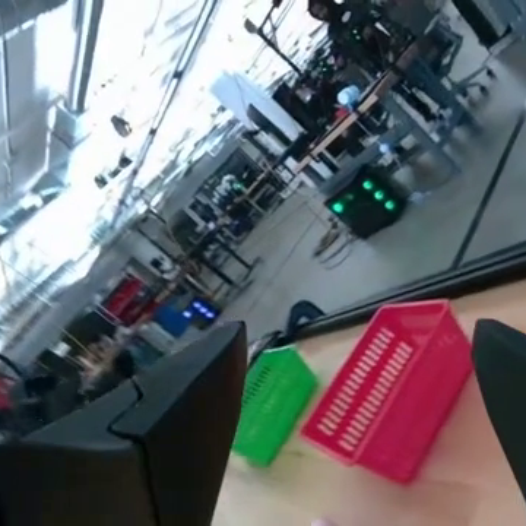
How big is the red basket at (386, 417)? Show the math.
Actual size ≈ 14.2 cm
Edges: (350, 463), (450, 308)
Apparent size = √((450 − 350)² + (463 − 308)²) = 184 px
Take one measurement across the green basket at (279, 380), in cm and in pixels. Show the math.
Actual size ≈ 14.0 cm
Edges: (242, 454), (296, 353)
Apparent size = √((296 − 242)² + (454 − 353)²) = 115 px
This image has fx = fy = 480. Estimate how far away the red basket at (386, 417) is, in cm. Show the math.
Distance from the camera = focal length × actual size / apparent size = 480 × 14.2 / 184 = 37.0 cm
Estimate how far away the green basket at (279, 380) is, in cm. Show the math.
Distance from the camera = focal length × actual size / apparent size = 480 × 14.0 / 115 = 58.4 cm
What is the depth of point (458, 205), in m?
3.011
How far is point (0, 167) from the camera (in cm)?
386.6
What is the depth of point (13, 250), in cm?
440.9
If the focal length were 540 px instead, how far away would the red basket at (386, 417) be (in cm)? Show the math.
Distance from the camera = focal length × actual size / apparent size = 540 × 14.2 / 184 = 41.7 cm
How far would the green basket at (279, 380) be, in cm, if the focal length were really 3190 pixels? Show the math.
Distance from the camera = focal length × actual size / apparent size = 3190 × 14.0 / 115 = 388.3 cm
